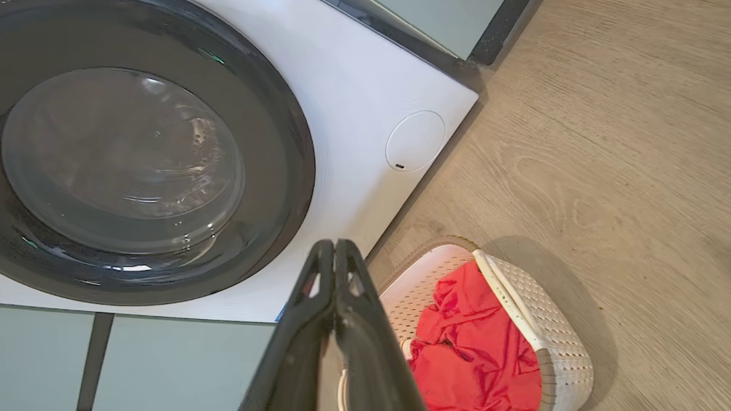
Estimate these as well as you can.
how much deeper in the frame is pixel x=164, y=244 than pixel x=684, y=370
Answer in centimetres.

19.5 centimeters

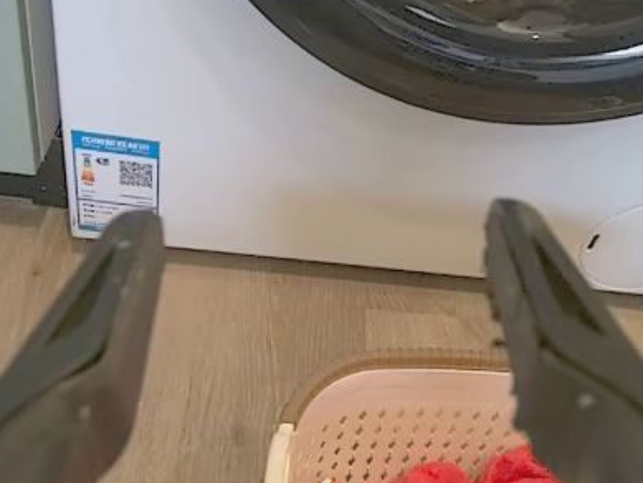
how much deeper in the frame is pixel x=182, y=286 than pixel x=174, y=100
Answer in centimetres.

13.2 centimeters

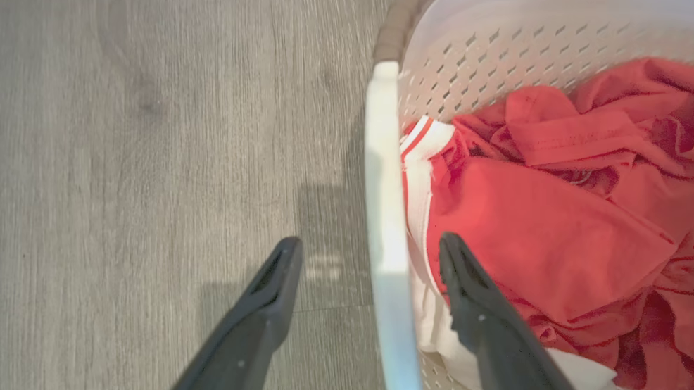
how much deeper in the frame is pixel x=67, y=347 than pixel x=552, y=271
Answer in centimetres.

5.5 centimeters

